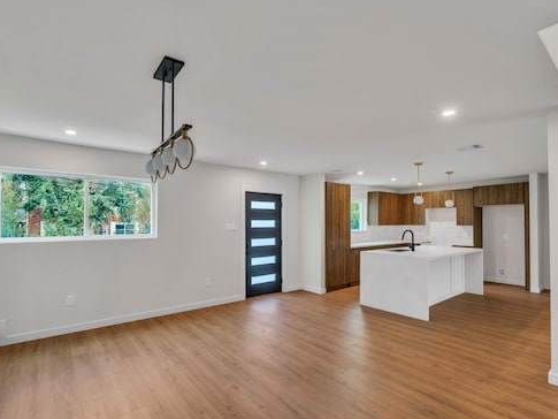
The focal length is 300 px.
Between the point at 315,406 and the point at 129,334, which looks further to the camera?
the point at 129,334

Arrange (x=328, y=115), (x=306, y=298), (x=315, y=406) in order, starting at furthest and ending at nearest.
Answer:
(x=306, y=298), (x=328, y=115), (x=315, y=406)

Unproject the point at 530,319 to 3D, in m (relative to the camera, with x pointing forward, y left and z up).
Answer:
(4.34, -3.64, -1.59)

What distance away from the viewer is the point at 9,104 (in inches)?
102

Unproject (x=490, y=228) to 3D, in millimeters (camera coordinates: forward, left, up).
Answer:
(7128, -4985, -457)

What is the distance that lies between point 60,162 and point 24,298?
1672 mm

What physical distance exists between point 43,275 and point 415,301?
4941mm

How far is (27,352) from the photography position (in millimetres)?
3237

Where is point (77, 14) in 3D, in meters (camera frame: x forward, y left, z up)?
(1.48, 0.96, 0.93)

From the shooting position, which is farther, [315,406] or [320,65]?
[315,406]

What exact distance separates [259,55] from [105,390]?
2.88 metres

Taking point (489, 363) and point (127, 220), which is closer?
point (489, 363)

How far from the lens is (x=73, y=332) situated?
3.83 meters

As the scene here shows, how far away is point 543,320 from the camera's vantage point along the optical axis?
14.0 feet

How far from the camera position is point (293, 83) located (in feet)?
7.17

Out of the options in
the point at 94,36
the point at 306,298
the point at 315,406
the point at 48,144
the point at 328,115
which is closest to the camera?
the point at 94,36

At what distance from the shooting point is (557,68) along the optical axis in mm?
1948

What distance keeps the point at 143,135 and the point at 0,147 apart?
163cm

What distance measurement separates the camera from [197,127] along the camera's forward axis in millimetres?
3175

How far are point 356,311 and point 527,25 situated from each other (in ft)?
13.5

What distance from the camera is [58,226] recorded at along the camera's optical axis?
153 inches

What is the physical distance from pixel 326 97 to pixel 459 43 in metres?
0.96

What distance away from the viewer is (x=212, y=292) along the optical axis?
511 centimetres
